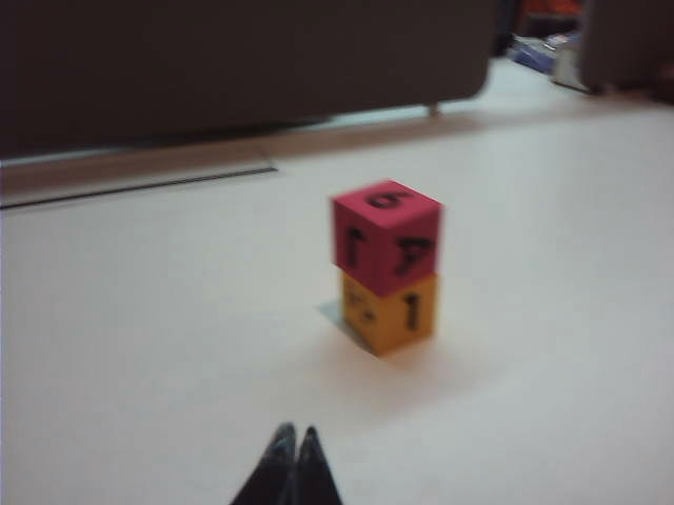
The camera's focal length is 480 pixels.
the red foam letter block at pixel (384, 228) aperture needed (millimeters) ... 66
